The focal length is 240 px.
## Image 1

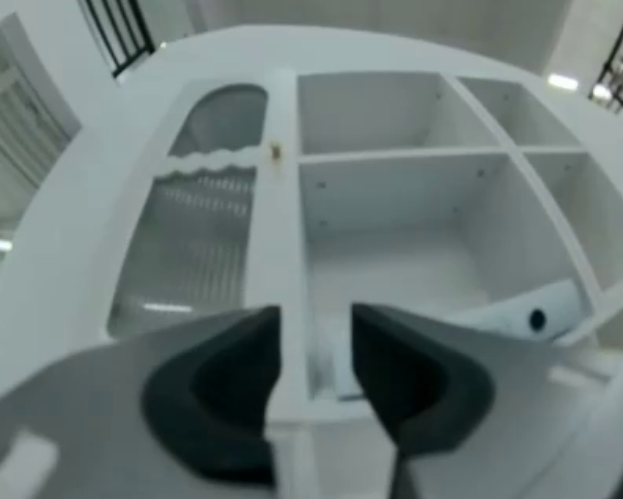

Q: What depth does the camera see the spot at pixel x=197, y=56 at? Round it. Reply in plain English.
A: 1.18 metres or so.
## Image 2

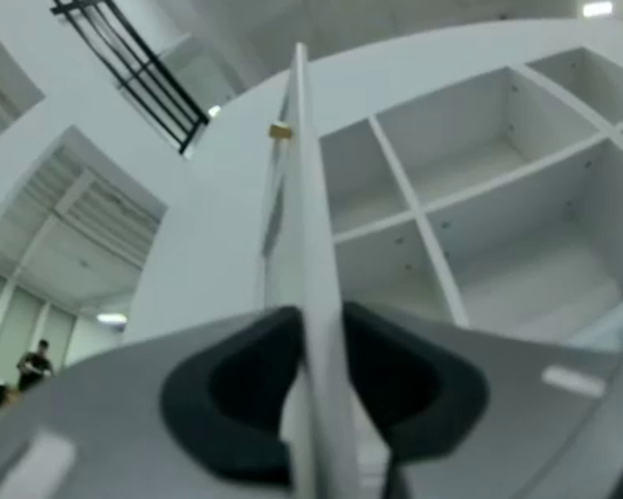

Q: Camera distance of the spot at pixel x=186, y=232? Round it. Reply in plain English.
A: The camera is 1.11 metres from the spot at pixel x=186, y=232.
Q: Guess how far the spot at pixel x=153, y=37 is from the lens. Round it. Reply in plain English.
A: The camera is 1.68 metres from the spot at pixel x=153, y=37.
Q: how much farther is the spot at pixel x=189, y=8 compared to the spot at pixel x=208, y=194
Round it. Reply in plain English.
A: My estimate is 0.62 metres.
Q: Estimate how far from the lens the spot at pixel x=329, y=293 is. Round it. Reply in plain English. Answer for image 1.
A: Looks like 0.50 metres.
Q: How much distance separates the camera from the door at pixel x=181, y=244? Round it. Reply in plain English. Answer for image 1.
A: 0.29 metres or so.
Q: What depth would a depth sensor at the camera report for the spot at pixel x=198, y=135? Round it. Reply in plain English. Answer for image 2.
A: About 1.97 metres from the camera.
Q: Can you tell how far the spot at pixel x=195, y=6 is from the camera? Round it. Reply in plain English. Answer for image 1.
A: I'd say 1.85 metres.
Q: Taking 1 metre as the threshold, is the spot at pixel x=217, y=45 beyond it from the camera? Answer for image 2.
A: Yes
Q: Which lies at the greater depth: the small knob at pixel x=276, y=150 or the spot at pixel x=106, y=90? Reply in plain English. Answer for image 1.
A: the spot at pixel x=106, y=90
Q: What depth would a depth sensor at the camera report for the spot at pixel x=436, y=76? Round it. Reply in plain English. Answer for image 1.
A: Somewhere near 0.46 metres.
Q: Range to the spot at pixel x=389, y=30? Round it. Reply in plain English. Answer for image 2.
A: I'd estimate 2.62 metres.
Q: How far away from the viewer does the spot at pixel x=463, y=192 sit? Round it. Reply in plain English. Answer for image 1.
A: Maybe 0.43 metres.
